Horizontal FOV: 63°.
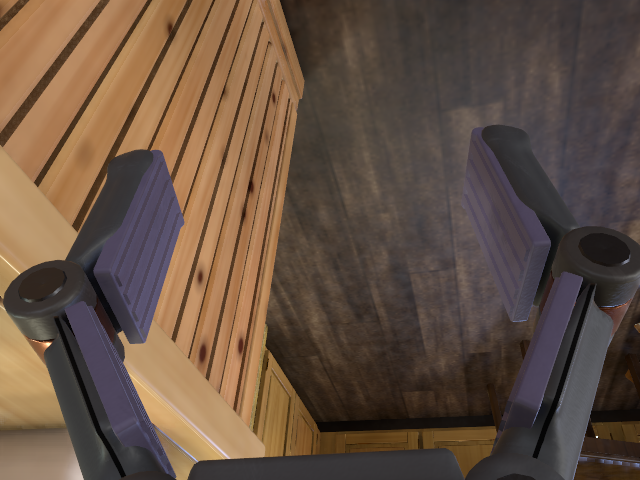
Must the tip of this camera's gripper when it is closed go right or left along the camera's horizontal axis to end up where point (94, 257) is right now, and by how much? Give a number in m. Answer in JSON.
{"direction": "left", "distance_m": 0.046}

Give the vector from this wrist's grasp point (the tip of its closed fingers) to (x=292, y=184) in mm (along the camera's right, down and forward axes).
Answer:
(-80, -148, 1376)

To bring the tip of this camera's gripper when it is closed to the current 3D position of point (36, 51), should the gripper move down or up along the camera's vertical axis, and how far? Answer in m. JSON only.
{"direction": "up", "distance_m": 0.133}

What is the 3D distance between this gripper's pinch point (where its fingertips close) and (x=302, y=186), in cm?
138.8

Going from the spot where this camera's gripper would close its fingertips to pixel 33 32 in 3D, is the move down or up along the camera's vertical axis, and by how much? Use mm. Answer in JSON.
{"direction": "up", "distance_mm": 147}

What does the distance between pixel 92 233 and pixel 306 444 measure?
8.054ft

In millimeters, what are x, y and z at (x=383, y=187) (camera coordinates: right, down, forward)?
(182, -151, 1498)

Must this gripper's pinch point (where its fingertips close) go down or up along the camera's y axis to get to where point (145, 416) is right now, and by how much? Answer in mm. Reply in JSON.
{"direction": "down", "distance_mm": 44}

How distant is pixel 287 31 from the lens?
1.14 metres

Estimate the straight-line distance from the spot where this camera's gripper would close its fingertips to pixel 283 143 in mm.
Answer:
935

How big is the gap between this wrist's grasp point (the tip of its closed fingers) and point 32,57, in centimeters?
36.4

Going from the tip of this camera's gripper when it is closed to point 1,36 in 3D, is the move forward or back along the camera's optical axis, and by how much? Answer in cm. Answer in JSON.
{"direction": "forward", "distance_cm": 23.7}

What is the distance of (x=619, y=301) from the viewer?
3.70 inches

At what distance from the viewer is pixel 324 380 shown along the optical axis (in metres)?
2.44

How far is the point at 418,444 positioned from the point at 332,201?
1.53 m

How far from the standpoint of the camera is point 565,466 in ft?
0.25

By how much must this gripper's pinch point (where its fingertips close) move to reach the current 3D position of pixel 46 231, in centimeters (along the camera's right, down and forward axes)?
(-18.4, 0.7, 21.6)

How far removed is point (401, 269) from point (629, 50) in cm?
90.9

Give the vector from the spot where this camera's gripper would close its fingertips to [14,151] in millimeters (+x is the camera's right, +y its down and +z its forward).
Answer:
(-216, -50, 233)

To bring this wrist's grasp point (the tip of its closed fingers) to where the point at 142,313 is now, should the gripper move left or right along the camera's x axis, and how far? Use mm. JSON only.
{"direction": "left", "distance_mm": 40}
